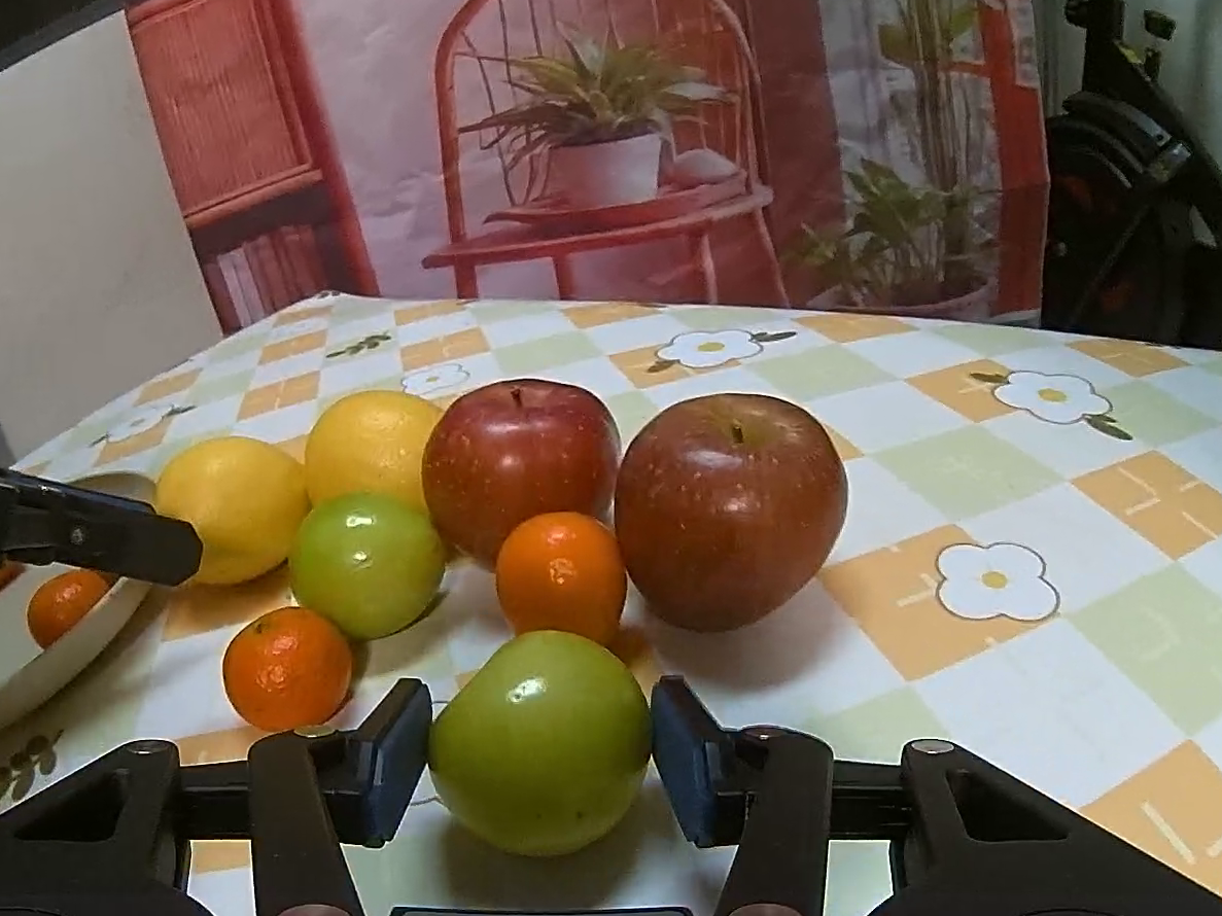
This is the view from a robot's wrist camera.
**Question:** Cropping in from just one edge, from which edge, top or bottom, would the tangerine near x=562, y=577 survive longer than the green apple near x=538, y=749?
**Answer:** Bottom.

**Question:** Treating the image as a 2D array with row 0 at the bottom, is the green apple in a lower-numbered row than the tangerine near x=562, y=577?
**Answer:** Yes.

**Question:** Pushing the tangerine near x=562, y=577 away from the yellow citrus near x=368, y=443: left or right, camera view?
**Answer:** Right.

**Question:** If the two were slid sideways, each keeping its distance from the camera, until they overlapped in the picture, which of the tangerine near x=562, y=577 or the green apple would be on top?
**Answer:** The green apple.

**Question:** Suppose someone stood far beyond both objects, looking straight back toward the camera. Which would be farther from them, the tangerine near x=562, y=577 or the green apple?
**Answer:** The green apple.

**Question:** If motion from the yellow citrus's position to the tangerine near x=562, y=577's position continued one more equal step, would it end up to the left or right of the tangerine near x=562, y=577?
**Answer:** Right.

